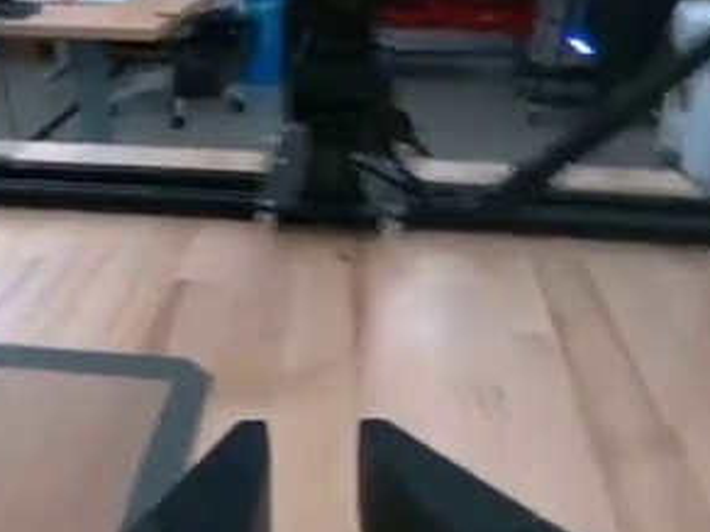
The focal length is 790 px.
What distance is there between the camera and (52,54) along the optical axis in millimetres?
3843

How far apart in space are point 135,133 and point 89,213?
2571 millimetres

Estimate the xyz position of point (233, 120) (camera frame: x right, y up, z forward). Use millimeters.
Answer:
(-528, 616, 3385)

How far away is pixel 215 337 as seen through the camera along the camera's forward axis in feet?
1.73

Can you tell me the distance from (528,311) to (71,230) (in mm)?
381

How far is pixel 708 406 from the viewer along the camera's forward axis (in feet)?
1.67

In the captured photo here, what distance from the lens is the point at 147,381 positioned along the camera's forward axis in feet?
1.56

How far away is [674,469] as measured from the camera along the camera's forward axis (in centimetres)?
44.9

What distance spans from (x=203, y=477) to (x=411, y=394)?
0.41m

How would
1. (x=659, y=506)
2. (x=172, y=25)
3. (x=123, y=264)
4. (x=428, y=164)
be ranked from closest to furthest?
(x=659, y=506) → (x=123, y=264) → (x=428, y=164) → (x=172, y=25)

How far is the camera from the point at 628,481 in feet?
1.43

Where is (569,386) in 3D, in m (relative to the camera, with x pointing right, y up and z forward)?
(0.133, -0.077, 0.514)

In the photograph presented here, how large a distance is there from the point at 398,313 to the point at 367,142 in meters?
0.18

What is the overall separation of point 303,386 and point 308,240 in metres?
0.21

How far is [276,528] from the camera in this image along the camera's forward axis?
0.38 m

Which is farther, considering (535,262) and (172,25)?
(172,25)

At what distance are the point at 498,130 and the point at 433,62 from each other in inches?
41.57

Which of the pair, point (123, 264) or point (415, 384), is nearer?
point (415, 384)

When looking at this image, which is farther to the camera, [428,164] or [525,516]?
[428,164]

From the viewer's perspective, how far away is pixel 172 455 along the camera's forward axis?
41.8 centimetres

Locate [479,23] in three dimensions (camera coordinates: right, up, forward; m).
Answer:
(0.635, 1.273, 4.395)

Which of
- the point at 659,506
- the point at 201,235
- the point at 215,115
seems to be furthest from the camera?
the point at 215,115

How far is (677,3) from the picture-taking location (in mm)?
3708
